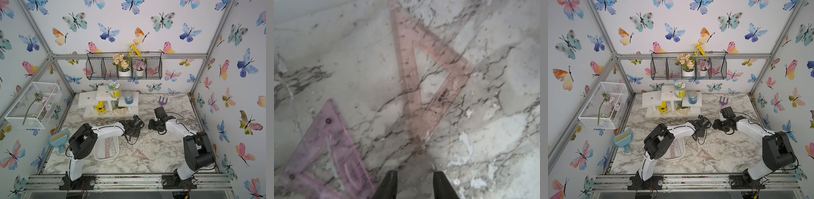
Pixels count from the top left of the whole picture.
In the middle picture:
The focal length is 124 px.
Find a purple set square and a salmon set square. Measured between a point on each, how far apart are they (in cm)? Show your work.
Purple set square: pixel (348, 166), depth ≈ 9.9 cm
Salmon set square: pixel (404, 61), depth ≈ 10.0 cm
Offset in the image plane ≈ 9.1 cm
Depth offset = 10.0 - 9.9 = 0.1 cm
Straight-line distance = √(offset in the image plane² + depth offset²) = √(9.1² + 0.1²) = 9.1 cm
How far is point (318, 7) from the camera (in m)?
0.09
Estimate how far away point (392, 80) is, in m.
0.10
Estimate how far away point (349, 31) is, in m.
0.10
